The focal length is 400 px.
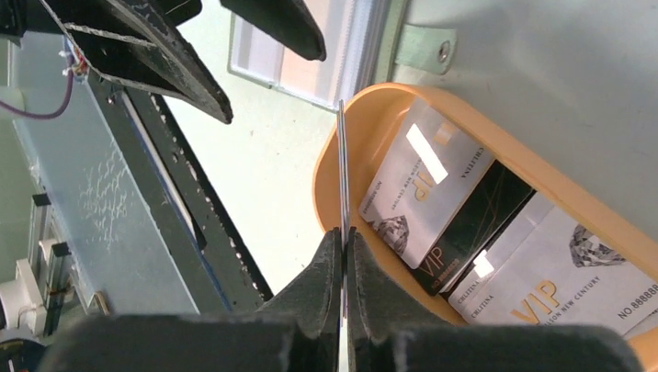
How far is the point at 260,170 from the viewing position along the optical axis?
33.8 centimetres

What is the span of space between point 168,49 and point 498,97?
0.151m

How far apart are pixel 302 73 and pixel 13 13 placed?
16.63 inches

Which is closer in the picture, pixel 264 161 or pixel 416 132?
pixel 416 132

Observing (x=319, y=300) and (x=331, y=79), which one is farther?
(x=331, y=79)

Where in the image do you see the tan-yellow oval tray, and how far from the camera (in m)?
[323, 186], 0.234 m

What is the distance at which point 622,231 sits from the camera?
0.473ft

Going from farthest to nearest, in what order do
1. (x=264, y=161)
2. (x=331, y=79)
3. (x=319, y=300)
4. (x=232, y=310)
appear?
1. (x=232, y=310)
2. (x=264, y=161)
3. (x=331, y=79)
4. (x=319, y=300)

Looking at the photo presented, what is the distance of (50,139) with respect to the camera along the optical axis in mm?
755

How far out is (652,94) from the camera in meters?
0.152

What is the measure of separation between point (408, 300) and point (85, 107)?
2.114ft

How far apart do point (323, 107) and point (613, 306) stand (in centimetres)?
19.0

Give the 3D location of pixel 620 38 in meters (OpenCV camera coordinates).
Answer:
(0.120, -0.061, 0.157)

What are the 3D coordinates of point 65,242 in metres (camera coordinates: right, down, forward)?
(-0.517, 0.111, 0.797)

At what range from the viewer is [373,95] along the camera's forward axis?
201 millimetres

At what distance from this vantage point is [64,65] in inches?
25.11

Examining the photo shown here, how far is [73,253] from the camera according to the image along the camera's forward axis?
30.51 inches

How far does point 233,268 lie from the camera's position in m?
0.390
